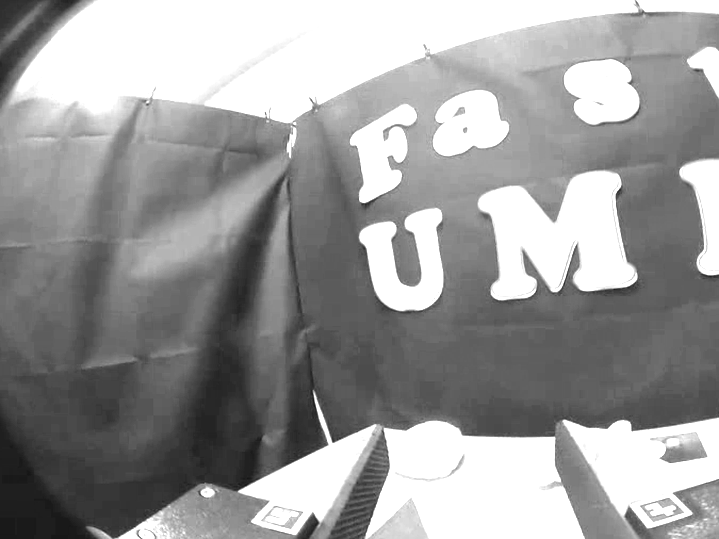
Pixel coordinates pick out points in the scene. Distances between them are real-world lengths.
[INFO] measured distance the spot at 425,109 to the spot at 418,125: 6.9 cm
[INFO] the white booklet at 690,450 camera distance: 29.1 cm
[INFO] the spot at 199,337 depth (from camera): 96.8 cm
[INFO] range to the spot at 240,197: 123.7 cm
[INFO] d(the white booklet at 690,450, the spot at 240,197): 149.2 cm
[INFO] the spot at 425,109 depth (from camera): 100.6 cm
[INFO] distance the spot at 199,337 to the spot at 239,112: 105.2 cm
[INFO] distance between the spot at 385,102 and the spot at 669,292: 112.8 cm
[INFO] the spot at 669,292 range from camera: 51.8 cm
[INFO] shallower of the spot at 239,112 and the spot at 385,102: the spot at 385,102
